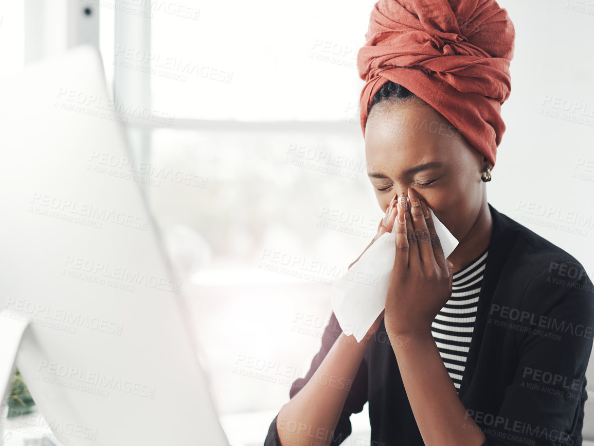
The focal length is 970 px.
Relative to the camera, the striped shirt at (455, 342) sits at a depth of 131.5 centimetres.
Looking through the camera, the black blazer at (497, 402) is about 125.1 centimetres away.
From the viewpoint of this photo, the white tissue at (373, 282) is 119.0 centimetres away.
Weighing point (336, 367) against point (58, 104) for camera distance, the nearer is point (58, 104).
